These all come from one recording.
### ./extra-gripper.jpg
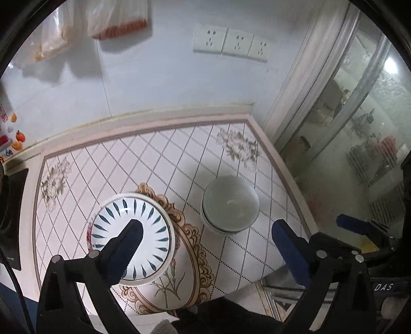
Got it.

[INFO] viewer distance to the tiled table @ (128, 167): 40.3 cm
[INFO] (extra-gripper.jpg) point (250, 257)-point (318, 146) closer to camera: Point (250, 257)
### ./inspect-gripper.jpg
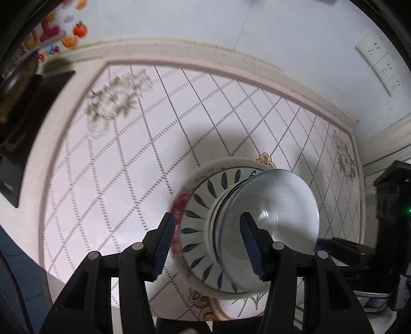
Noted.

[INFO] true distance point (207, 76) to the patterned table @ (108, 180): 30.1 cm
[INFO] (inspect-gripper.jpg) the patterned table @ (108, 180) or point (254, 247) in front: Point (254, 247)
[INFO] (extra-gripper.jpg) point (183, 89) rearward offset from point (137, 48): 16.7 cm
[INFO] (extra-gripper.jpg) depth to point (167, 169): 41.8 cm
